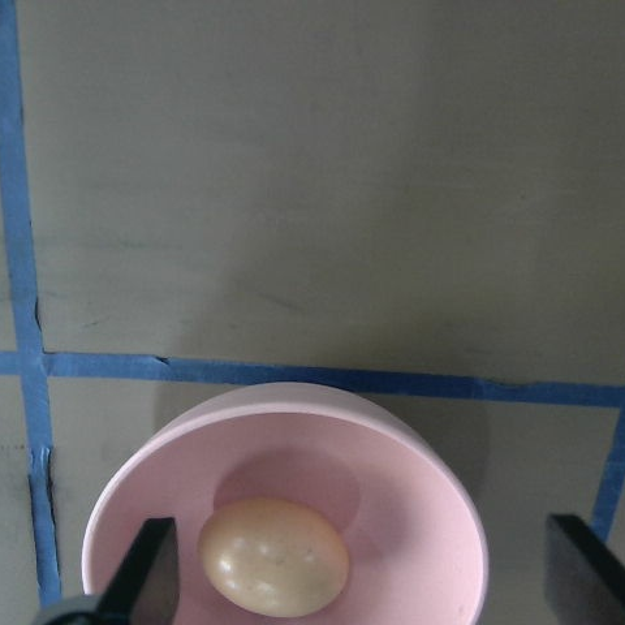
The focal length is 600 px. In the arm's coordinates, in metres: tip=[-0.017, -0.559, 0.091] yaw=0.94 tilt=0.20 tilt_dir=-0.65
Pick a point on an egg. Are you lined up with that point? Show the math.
Egg: pixel (274, 556)
Spot straight below the gripper: (344, 415)
Error right in the picture ≈ -0.026 m
Error up in the picture ≈ -0.050 m
Picture right, in the arm's axes = (cos(yaw), sin(yaw)) = (cos(0.94), sin(0.94)) = (0.590, 0.808)
Picture up, in the arm's axes = (-sin(yaw), cos(yaw)) = (-0.808, 0.590)
Move = error right × picture right + error up × picture up = -0.026 × (0.590, 0.808) + (-0.050) × (-0.808, 0.590) = (0.025, -0.051) m
Target = tip + move = (-0.017, -0.559) + (0.025, -0.051) = (0.008, -0.610) m
Distance to move = √(0.025² + (-0.051)²) = 0.057 m
Lined up (within 0.02 m)? 0.057 ≥ 0.02, so no
